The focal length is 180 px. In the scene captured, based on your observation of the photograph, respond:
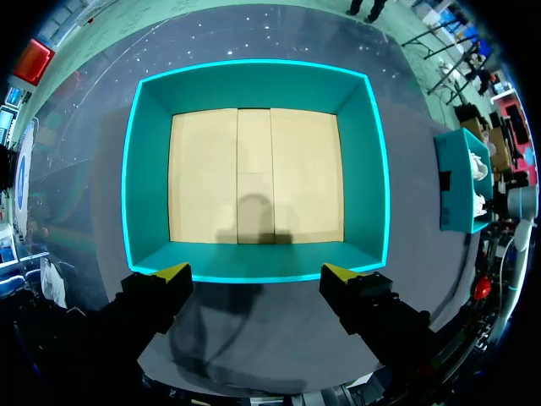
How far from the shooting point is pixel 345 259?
0.239m

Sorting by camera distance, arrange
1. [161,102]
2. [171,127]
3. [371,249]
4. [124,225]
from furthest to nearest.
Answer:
[171,127] → [161,102] → [371,249] → [124,225]

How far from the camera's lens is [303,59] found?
33.3 cm

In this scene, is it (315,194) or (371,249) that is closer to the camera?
(371,249)

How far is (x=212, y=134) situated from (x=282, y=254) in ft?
0.843

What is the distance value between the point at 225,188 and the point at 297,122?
195mm

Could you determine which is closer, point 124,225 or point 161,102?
point 124,225

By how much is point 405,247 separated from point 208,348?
1.914ft

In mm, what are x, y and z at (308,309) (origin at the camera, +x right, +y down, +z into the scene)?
(101, 241, 345)

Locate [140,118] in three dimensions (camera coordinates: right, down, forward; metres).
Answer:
(-0.196, -0.132, 0.211)

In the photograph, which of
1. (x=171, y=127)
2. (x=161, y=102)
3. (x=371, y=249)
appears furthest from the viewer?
(x=171, y=127)

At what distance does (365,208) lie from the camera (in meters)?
0.261

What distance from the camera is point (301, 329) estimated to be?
0.345 meters

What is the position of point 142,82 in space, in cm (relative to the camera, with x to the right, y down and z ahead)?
(-19.6, -19.3, 18.8)

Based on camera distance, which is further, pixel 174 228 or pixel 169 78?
pixel 174 228

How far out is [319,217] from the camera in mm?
336

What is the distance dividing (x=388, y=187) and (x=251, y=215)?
23.7 centimetres

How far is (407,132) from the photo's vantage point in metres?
0.347

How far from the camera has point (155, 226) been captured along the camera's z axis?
0.275m

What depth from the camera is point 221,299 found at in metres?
0.338

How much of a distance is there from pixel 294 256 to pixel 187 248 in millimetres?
187

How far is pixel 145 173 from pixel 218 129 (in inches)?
6.41

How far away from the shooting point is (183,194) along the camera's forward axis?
1.071 feet
